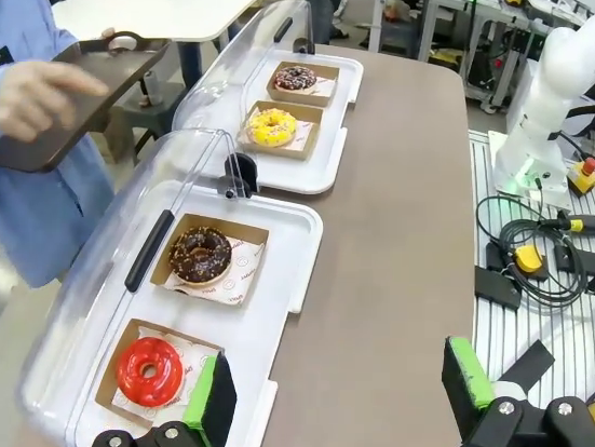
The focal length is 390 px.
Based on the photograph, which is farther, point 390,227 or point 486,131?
point 486,131

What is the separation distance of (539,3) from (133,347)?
7.662ft

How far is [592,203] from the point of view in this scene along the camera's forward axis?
2.799ft

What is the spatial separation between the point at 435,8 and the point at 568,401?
2242mm

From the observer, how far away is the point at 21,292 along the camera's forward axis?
148.6 cm

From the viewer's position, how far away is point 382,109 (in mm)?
816

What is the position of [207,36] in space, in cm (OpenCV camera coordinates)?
(-27.7, -58.0, 109.9)

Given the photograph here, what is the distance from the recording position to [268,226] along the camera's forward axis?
61.5 cm

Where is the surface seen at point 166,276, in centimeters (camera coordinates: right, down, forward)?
(-19.4, 7.8, 55.8)

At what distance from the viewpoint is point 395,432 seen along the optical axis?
43.5 centimetres

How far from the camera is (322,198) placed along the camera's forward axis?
662 millimetres

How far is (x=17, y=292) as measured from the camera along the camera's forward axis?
148.5 cm

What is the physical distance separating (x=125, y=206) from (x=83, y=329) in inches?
6.18

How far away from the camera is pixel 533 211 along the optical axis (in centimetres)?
82.9

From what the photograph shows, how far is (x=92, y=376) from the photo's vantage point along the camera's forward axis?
318mm

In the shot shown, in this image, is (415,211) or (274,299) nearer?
(274,299)

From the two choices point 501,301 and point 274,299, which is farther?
point 501,301

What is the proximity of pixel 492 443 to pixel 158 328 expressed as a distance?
1.596 ft

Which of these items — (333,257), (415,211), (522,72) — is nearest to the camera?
(333,257)

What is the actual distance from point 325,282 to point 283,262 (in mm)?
69

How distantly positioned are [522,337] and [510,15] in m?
1.837

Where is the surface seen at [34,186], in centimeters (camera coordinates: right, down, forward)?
(-45.2, -6.8, 56.7)

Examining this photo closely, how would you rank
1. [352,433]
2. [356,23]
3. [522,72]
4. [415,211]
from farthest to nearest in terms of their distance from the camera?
[356,23] > [522,72] > [415,211] > [352,433]
